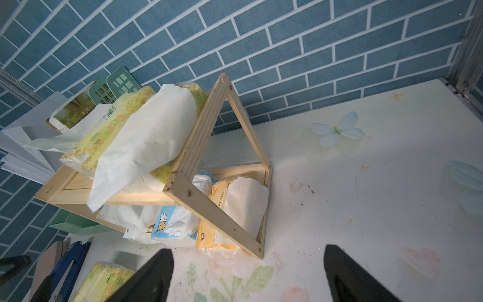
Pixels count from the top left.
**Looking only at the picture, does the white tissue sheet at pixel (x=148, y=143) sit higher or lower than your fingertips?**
higher

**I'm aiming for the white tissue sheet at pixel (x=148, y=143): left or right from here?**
left

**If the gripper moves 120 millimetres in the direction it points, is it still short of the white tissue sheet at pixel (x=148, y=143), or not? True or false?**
false

